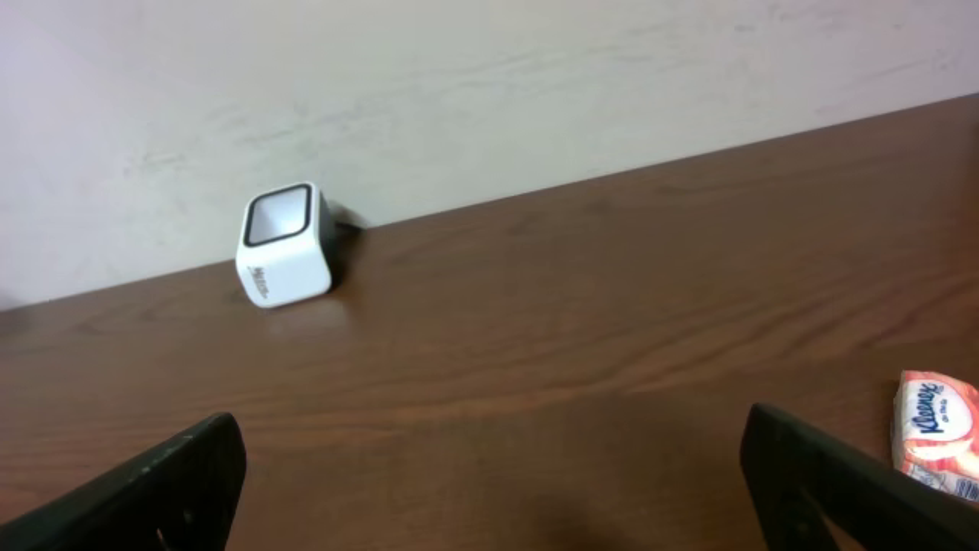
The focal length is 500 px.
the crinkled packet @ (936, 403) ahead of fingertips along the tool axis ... 111 millimeters
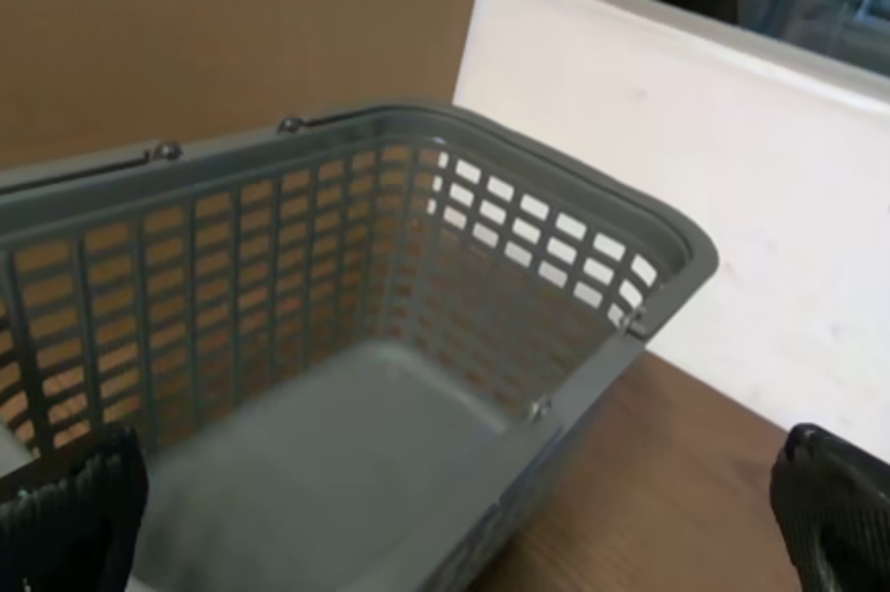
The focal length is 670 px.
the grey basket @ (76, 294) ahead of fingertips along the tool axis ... 255 millimeters
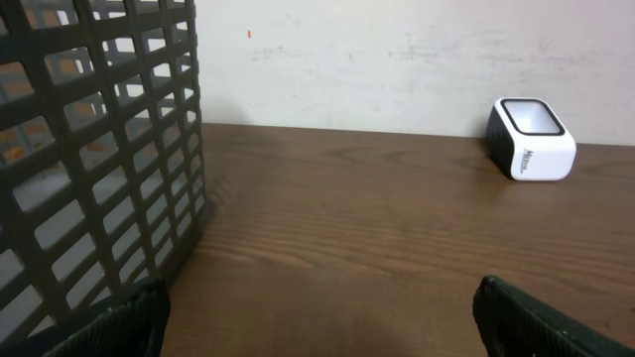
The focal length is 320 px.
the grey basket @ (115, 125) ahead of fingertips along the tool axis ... 106 millimeters
